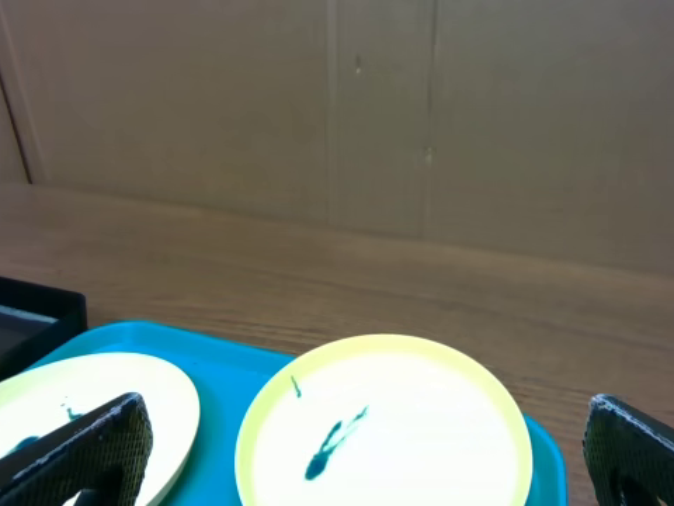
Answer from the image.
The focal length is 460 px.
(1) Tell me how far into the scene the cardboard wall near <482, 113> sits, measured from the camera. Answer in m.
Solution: The cardboard wall near <482, 113> sits about 0.55 m away.
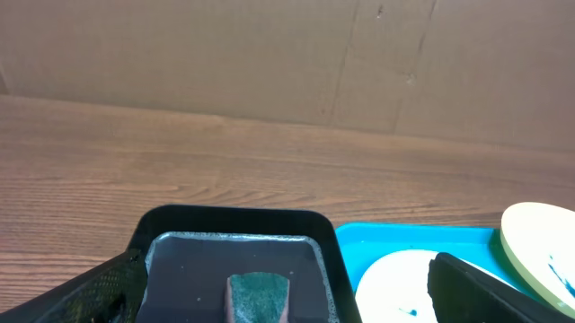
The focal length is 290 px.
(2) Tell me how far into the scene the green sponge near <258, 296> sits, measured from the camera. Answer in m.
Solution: The green sponge near <258, 296> sits about 0.23 m away.
